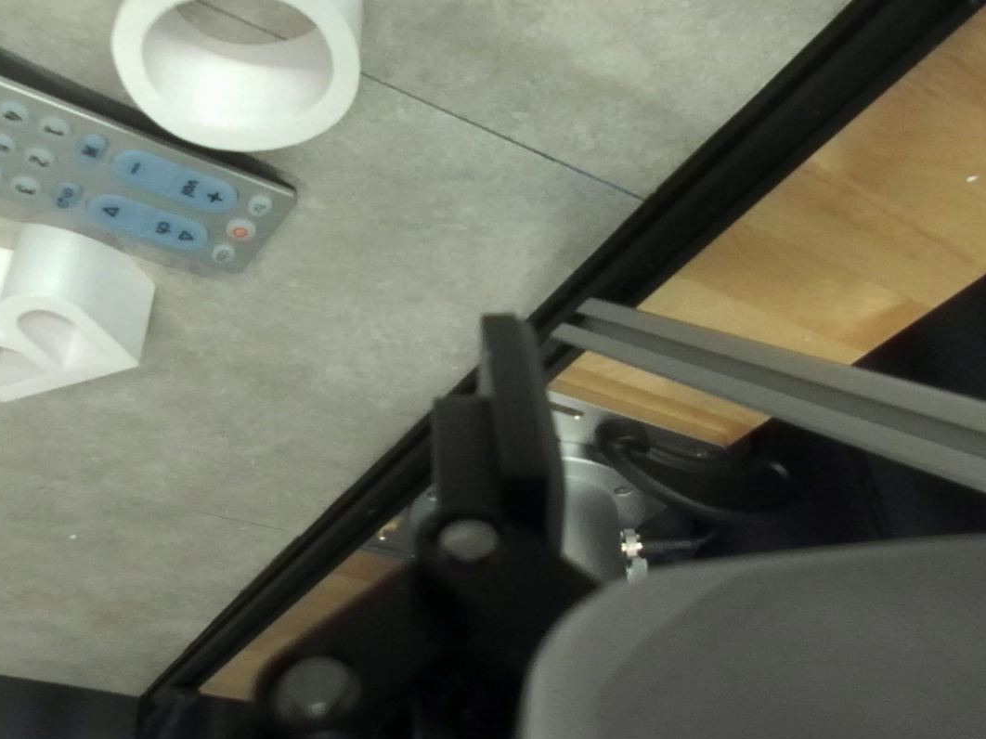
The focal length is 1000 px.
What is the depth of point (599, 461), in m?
0.519
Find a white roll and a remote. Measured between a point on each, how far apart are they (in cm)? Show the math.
White roll: pixel (202, 110), depth ≈ 28.8 cm
Remote: pixel (6, 142), depth ≈ 30.8 cm
Offset across the image ≈ 6.5 cm
Depth offset = 30.8 − 28.8 = 2.0 cm
Distance = √(offset across the image² + depth offset²) = √(6.5² + 2.0²) = 6.8 cm
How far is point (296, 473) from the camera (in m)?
0.520
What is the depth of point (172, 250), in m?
0.354
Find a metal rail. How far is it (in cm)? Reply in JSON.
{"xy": [843, 398], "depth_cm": 28.0}
